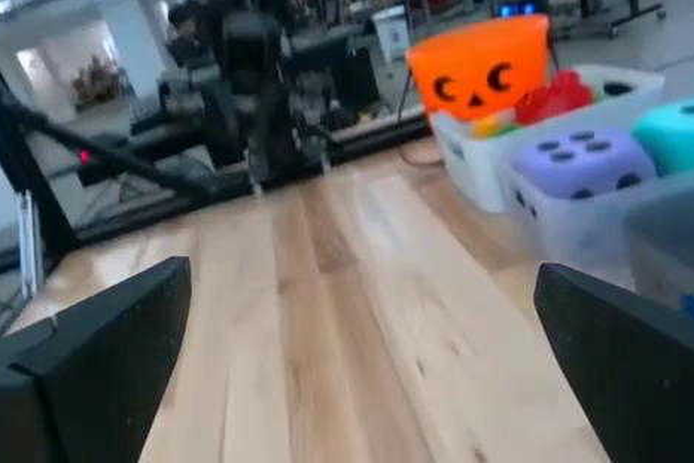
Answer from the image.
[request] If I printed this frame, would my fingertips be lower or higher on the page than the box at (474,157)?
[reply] lower
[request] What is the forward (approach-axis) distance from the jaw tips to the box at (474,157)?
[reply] 0.341 m
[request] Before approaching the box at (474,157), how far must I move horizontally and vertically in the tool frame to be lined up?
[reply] 0.131 m right, 0.068 m down
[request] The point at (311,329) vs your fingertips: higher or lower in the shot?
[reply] lower
